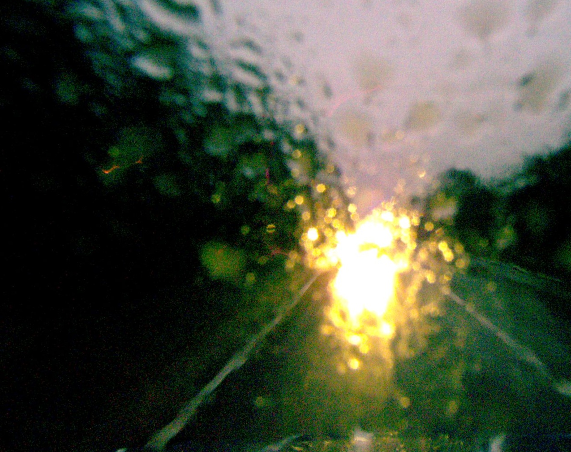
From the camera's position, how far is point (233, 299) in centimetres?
1087

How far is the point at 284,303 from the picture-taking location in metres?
9.49

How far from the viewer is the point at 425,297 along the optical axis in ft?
28.7

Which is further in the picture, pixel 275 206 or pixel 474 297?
pixel 275 206

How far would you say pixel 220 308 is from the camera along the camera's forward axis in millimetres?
9784

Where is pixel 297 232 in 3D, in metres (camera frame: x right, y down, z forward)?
(1.40, 0.75, 47.69)

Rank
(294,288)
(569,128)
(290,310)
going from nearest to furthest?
(290,310) → (294,288) → (569,128)

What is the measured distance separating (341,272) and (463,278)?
4.30m

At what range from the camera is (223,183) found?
111 ft

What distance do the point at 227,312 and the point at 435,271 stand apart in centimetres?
755

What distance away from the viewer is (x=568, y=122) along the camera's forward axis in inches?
1266

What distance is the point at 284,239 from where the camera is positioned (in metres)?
41.9

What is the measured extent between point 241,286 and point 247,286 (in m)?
0.17

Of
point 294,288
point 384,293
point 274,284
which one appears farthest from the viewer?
point 274,284

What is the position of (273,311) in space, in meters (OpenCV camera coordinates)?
(-0.22, 1.75, 8.53)

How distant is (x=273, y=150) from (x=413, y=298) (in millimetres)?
31348

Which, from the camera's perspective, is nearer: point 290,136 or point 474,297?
point 474,297

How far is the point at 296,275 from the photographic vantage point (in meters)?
15.0

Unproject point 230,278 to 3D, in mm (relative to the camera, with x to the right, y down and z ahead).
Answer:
(-1988, 1973, 15980)

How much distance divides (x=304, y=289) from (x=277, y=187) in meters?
29.5

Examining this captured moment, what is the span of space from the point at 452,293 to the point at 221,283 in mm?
8303

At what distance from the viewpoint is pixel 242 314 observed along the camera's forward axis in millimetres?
8629

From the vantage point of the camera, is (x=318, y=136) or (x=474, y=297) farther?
(x=318, y=136)
